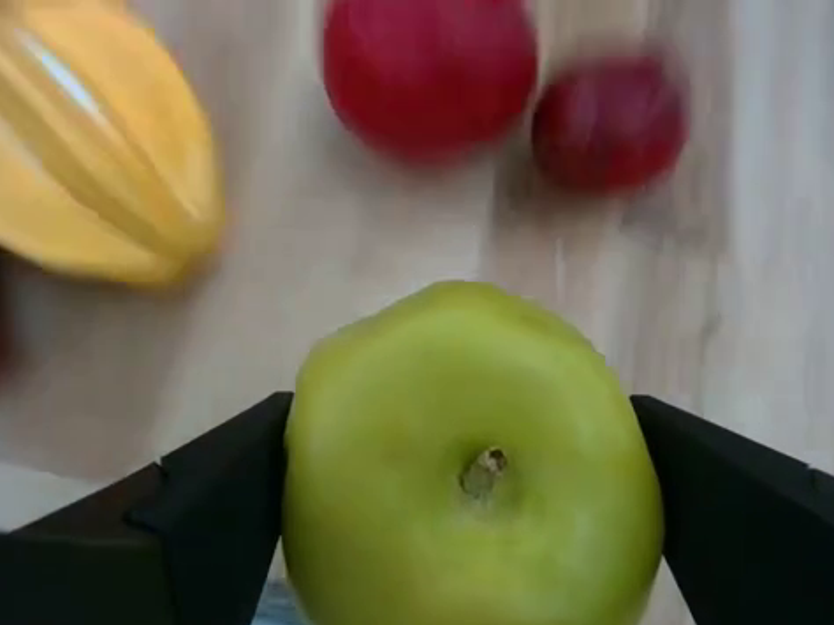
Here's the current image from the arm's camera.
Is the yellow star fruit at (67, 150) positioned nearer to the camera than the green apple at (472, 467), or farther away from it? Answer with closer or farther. Farther
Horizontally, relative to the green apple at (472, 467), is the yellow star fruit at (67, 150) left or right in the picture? Left
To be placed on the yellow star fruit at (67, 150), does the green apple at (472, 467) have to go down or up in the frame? Up
